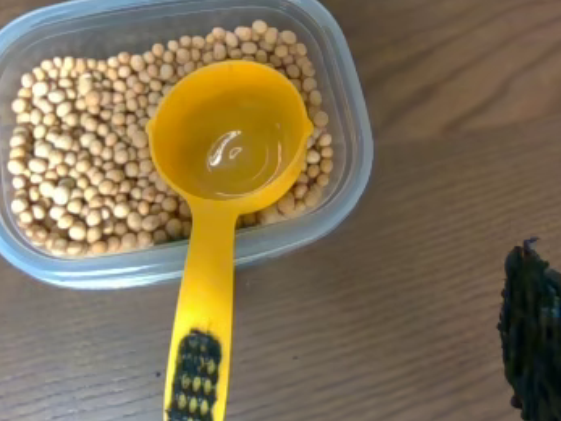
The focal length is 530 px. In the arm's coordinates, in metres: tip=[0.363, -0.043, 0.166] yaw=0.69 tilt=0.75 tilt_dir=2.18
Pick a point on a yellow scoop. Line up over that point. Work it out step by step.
Yellow scoop: at (228, 127)
Going straight down, the gripper lands at: (201, 324)
Gap right in the picture: about 0.012 m
Gap up in the picture: about 0.082 m
Picture right, in the arm's axes = (cos(yaw), sin(yaw)) = (cos(0.69), sin(0.69)) = (0.771, 0.637)
Picture up, in the arm's axes = (-sin(yaw), cos(yaw)) = (-0.637, 0.771)
Move = gap right * picture right + gap up * picture up = 0.012 * (0.771, 0.637) + 0.082 * (-0.637, 0.771) = (-0.043, 0.071) m
Target = tip + move = (0.363, -0.043) + (-0.043, 0.071) = (0.320, 0.028) m
Length of the move = sqrt((-0.043)^2 + 0.071^2) = 0.083 m
Lined up already (within 0.02 m)? 0.083 >= 0.02, so no
